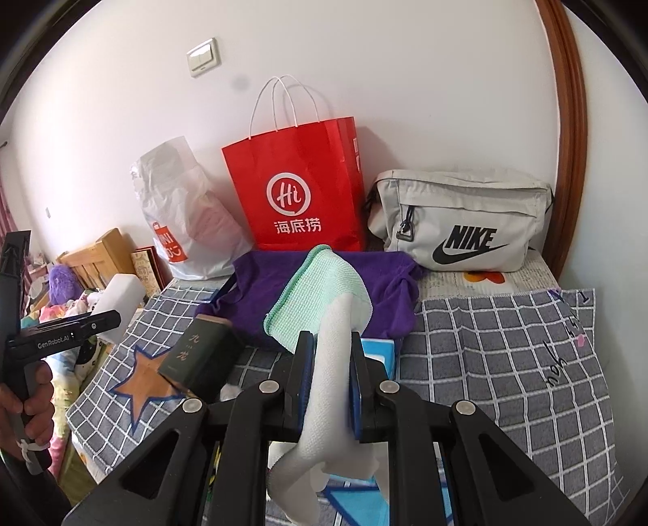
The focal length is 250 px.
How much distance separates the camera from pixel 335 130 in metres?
0.35

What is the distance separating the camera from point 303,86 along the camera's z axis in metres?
0.40

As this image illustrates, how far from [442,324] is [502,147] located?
1.315ft

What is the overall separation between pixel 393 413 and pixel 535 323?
379 millimetres

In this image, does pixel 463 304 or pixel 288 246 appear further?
pixel 288 246

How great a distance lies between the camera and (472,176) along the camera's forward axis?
367 mm

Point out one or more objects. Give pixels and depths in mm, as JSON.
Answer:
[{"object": "grey Nike pouch", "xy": [465, 222], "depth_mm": 366}, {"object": "dark green tin", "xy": [202, 355], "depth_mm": 291}]

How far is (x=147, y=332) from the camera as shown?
43.1cm

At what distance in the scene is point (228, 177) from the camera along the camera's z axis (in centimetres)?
56.0

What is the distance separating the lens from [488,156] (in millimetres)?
405

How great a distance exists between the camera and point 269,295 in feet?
1.50

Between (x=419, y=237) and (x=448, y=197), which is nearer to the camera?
(x=448, y=197)

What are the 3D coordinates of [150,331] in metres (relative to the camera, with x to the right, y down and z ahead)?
(-0.392, 0.122, 0.433)

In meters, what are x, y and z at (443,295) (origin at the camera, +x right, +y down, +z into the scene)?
(0.190, 0.034, 0.384)

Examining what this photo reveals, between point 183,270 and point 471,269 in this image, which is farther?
point 183,270

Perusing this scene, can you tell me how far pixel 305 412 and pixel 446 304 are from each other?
35.2 centimetres

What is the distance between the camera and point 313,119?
1.458ft

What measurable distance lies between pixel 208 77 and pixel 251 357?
24.49 inches
